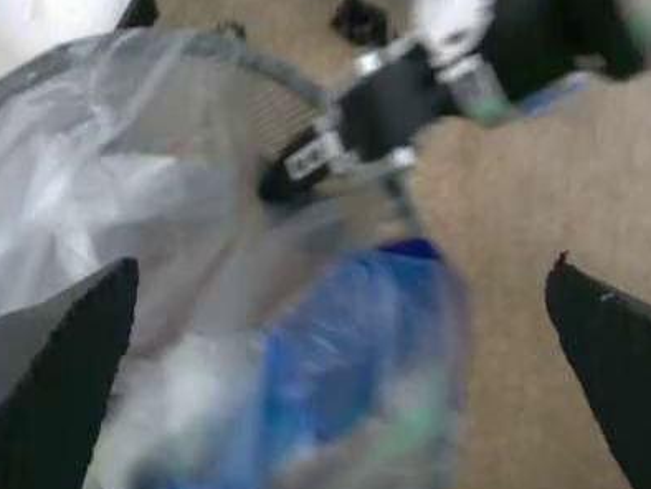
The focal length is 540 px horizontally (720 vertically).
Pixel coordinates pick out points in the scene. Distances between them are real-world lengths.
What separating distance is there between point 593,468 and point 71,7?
2.177 feet

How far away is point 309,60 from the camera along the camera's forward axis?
744 millimetres

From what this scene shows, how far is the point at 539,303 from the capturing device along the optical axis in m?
0.589

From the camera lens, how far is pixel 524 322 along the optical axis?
22.62 inches

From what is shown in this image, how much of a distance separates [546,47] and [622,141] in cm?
58.0

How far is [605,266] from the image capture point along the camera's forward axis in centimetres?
61.4

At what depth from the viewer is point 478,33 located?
0.709 feet

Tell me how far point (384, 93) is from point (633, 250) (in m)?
0.514

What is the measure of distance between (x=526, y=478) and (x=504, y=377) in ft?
0.249

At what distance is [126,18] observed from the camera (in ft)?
2.356

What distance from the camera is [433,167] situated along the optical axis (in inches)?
26.31

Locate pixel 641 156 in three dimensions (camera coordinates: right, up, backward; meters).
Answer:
(0.397, 0.083, -0.701)

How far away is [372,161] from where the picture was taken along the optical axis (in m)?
0.246

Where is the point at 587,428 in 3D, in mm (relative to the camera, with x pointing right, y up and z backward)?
(255, -135, -532)

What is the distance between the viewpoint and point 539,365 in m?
0.554

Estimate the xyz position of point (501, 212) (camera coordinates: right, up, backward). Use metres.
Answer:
(0.205, 0.028, -0.642)
